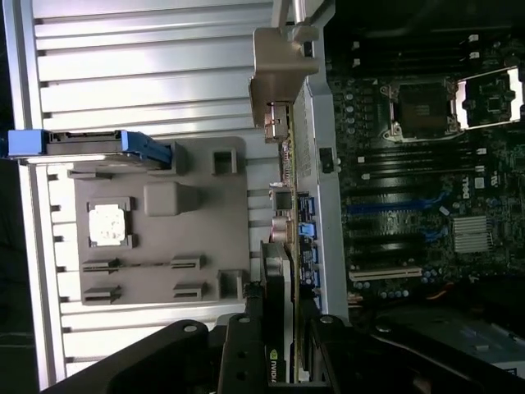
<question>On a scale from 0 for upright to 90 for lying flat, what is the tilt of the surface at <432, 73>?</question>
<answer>Around 87°</answer>
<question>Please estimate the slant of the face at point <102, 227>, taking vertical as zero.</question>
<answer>Around 88°</answer>
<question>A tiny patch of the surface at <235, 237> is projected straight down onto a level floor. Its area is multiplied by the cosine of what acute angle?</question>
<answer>Around 1°</answer>
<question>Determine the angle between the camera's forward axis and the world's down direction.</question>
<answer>Around 1°</answer>
